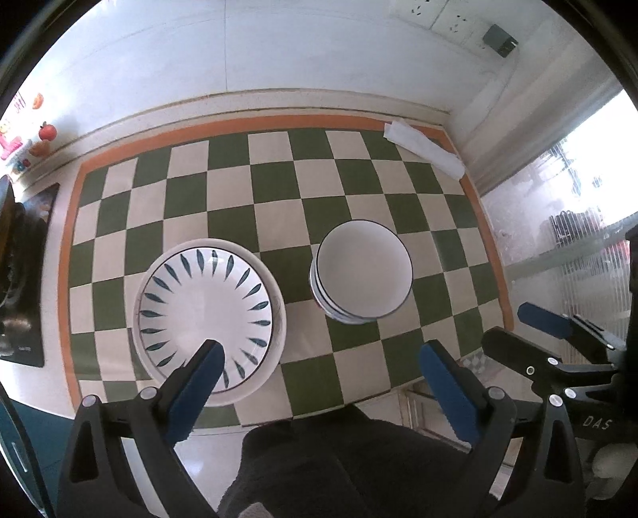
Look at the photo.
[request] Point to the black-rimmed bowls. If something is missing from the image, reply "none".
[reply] (361,271)
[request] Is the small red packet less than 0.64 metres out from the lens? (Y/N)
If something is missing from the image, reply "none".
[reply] none
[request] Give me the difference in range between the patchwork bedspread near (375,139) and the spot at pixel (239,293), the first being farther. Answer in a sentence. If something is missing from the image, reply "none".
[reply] none
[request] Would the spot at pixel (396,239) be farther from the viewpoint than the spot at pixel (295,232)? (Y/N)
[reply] N
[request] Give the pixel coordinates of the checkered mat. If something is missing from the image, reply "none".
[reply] (223,179)
